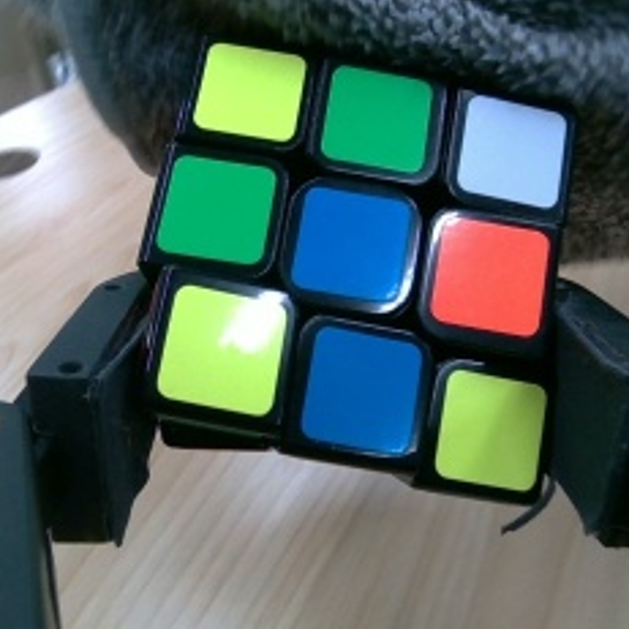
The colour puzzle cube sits three inches from the camera.
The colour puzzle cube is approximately two inches in width.
